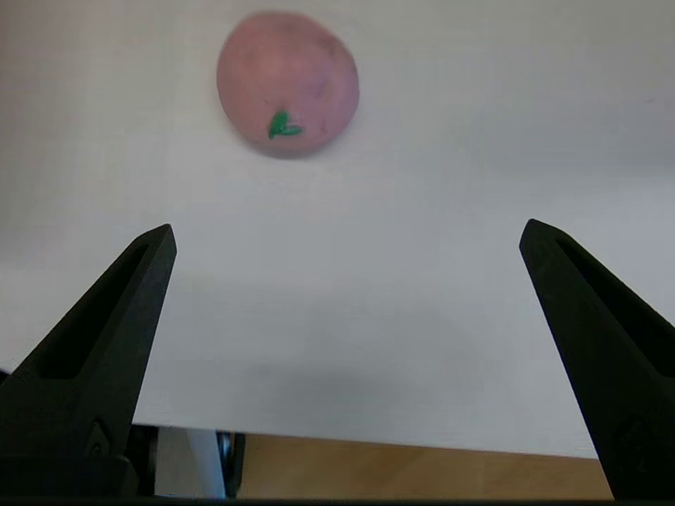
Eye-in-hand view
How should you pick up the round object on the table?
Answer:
Center your fingers on either side of it and close them gently so it doesn't roll away or get squashed.
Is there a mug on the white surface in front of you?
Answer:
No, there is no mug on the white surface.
Range to the peach near 287,85 (mm)? A rough figure will do.
Answer:
roughly 228 millimetres
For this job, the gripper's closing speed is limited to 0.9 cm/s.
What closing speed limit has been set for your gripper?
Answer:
0.9 cm/s
How far off is the point at 659,243 from whoever took this picture (mm)? A rough figure will do.
Answer:
roughly 314 millimetres
From the camera, how far is the point at 645,230 (mm)? A rough figure will do.
Answer:
roughly 312 millimetres
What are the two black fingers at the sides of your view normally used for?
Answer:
Gripping and holding objects
